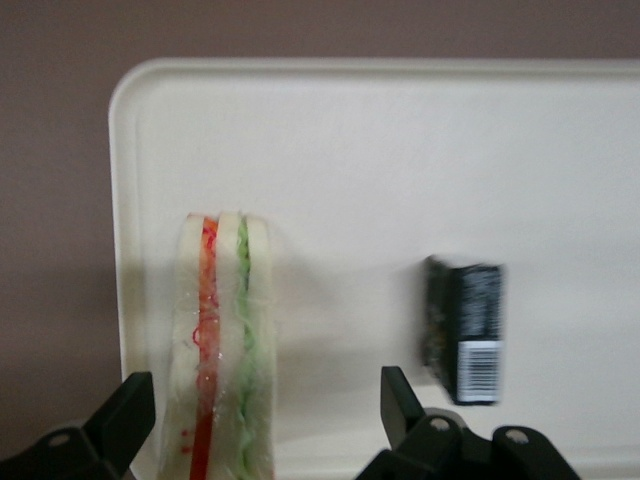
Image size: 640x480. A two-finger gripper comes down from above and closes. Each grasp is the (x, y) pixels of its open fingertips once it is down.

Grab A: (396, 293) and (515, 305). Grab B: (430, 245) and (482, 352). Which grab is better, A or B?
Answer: A

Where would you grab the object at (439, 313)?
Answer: [[434, 393], [489, 252]]

